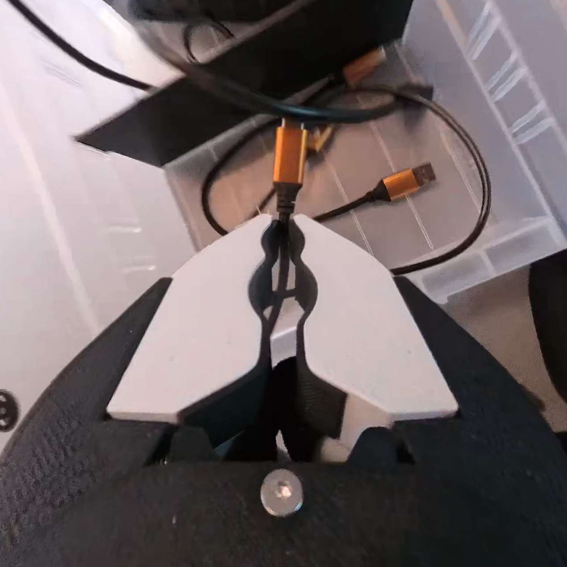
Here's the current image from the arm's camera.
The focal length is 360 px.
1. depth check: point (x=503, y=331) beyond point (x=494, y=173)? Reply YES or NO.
YES
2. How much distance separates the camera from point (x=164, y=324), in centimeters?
8.3
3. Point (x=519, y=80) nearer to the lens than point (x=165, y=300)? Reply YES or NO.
NO
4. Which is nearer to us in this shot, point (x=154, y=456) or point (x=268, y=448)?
point (x=154, y=456)
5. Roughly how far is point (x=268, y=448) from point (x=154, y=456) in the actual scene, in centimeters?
17.2
